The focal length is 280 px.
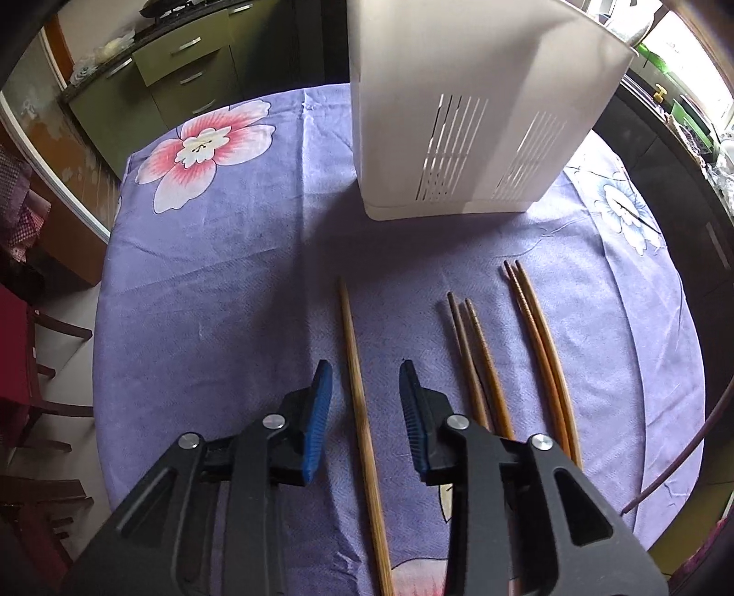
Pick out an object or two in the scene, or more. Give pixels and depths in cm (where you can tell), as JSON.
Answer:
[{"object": "red chair", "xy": [19, 349]}, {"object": "white utensil holder", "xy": [482, 115], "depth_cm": 10.1}, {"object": "light wooden chopstick", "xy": [347, 312], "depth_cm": 15.5}]

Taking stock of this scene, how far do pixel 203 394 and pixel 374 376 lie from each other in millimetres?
100

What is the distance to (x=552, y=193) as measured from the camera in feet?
0.65

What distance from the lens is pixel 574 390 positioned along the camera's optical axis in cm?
14.0

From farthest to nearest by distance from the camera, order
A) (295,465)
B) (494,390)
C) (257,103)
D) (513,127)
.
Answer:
1. (257,103)
2. (494,390)
3. (513,127)
4. (295,465)

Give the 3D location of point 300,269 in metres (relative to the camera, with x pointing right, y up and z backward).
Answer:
(-0.038, 0.018, -0.166)

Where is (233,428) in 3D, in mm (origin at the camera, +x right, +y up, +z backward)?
(-72, -70, -132)

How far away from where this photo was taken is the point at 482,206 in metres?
0.17

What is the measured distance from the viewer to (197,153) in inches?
8.39

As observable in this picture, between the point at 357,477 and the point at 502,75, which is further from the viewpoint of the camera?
the point at 357,477

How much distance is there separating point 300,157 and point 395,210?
9.7 centimetres

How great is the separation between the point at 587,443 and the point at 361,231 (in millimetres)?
212

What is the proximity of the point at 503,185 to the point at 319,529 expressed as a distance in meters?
0.23

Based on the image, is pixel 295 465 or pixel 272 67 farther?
pixel 272 67

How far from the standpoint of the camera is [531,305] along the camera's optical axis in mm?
158

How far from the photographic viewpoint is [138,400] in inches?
5.23

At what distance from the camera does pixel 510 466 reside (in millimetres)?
64

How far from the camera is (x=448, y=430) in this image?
75 millimetres
